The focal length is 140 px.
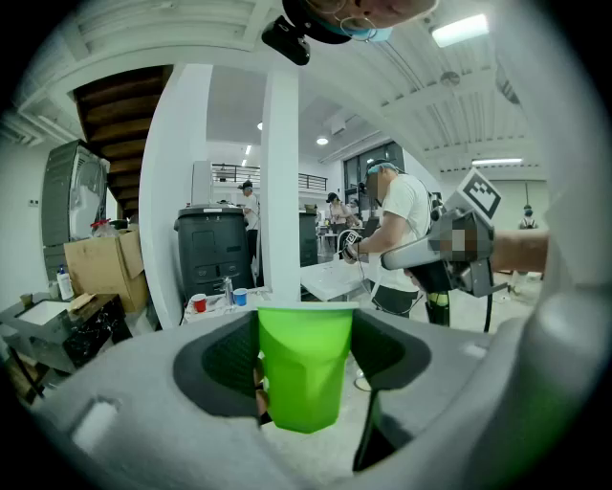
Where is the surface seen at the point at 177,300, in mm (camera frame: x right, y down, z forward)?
(-1094, 486, 935)

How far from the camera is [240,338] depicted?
0.195 feet

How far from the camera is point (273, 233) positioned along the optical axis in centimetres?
86.3

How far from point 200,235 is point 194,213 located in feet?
0.53

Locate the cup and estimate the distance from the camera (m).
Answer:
(304,368), 0.067 m

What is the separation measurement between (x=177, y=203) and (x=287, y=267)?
1295 mm

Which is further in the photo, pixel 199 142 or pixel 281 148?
pixel 199 142

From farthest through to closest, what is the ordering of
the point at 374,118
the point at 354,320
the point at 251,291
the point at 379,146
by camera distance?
the point at 379,146 > the point at 374,118 > the point at 251,291 > the point at 354,320

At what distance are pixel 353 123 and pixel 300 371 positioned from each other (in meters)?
6.15

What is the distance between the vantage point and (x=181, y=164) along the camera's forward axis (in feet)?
3.65

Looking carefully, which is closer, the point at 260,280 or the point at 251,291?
the point at 251,291

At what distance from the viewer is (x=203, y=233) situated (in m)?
0.91

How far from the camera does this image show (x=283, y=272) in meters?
0.93

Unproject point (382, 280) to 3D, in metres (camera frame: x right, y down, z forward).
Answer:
(0.407, 0.199, 0.706)

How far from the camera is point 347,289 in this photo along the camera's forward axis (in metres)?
0.87

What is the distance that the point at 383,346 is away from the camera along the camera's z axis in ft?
0.17

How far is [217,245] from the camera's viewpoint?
0.98 meters

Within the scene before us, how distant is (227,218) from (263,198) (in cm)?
34.6
